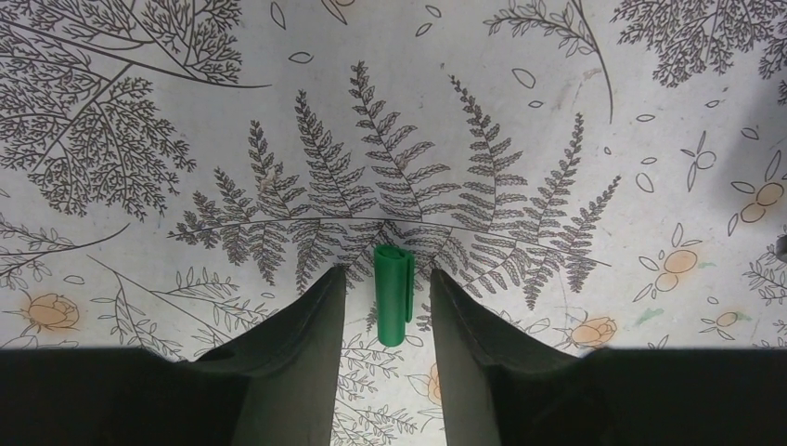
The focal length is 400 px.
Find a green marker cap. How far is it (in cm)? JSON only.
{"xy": [394, 260], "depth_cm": 13.8}
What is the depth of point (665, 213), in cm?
14.4
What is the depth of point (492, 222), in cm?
14.3
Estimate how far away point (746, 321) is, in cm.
17.0
